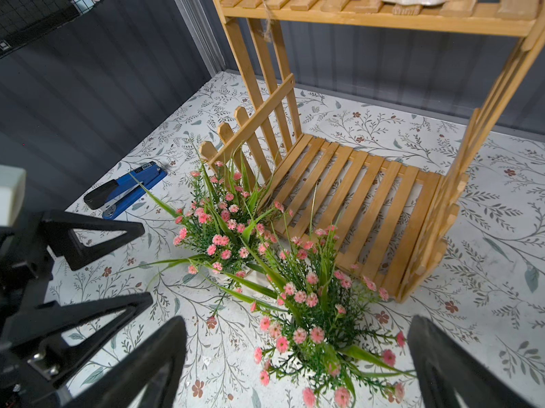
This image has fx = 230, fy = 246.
Lateral shift needed to align the end effector with the wooden rack at pixel (523, 19)?
Right by 0.14 meters
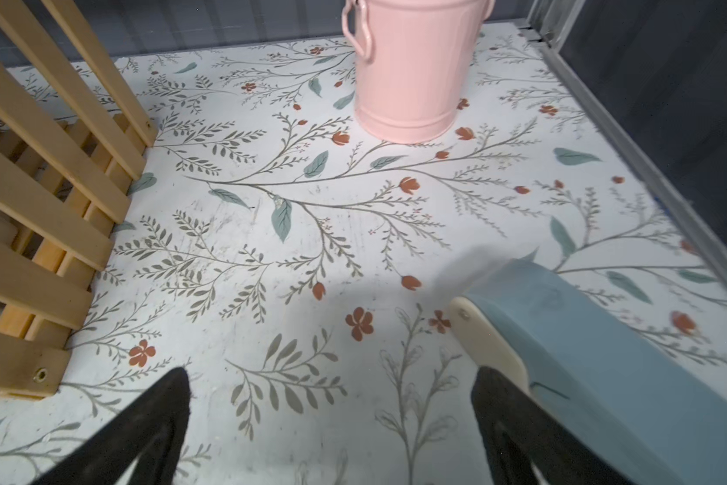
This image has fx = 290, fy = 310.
Lateral shift needed to align the end effector with the wooden rack at pixel (11, 360)?
Left by 0.16 meters
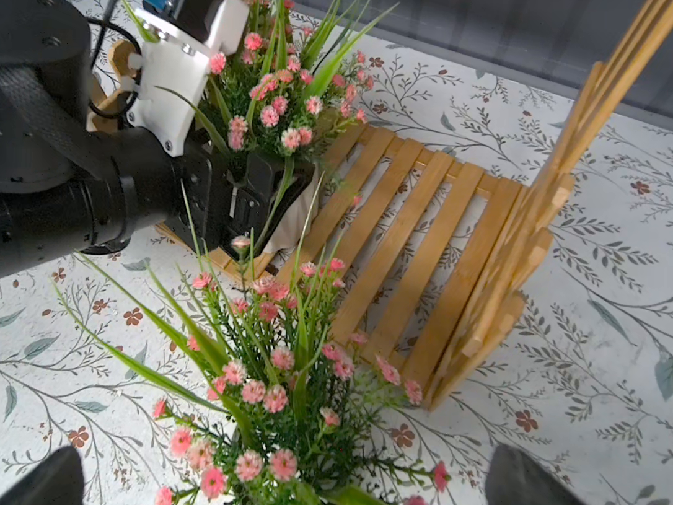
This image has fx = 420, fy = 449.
Lateral shift needed to align the end effector with the wooden rack at pixel (448, 331)?
Right by 0.12 meters
